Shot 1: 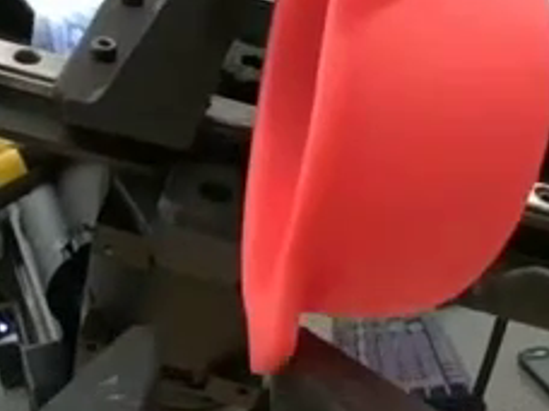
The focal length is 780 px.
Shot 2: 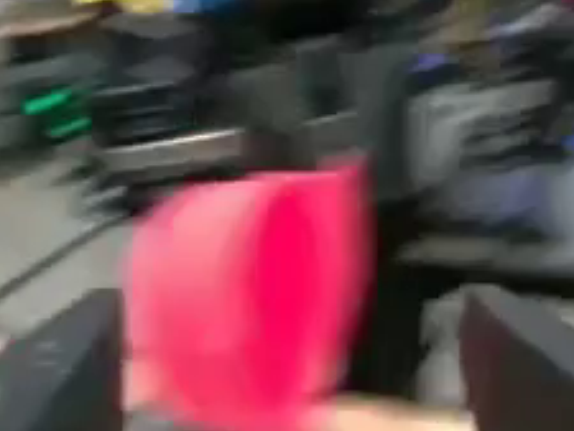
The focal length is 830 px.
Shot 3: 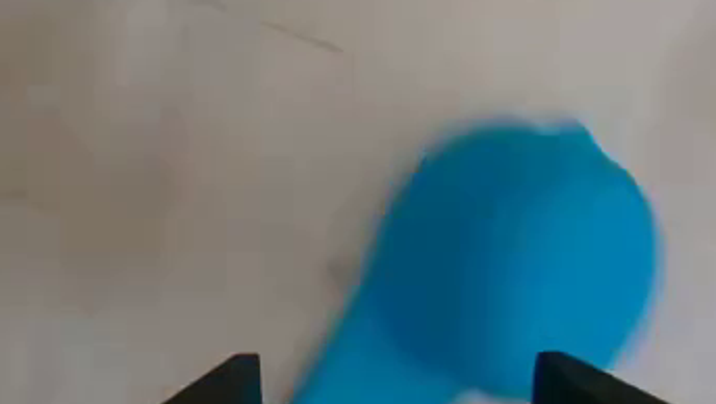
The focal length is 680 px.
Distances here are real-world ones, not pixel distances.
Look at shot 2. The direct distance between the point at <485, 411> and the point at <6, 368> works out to 0.056 metres.
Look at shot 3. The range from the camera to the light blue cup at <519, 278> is 0.138 metres.
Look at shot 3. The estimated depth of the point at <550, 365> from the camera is 0.100 metres.
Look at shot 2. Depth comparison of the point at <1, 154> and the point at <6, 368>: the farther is the point at <1, 154>.
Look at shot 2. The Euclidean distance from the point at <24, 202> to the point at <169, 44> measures 3.915 metres.
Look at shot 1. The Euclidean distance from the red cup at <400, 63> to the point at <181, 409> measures 0.145 metres.
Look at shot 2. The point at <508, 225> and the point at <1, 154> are 4.386 metres apart.
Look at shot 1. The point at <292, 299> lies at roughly 0.090 metres from the camera.
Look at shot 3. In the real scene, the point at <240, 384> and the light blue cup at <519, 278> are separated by 0.070 metres, point to point.
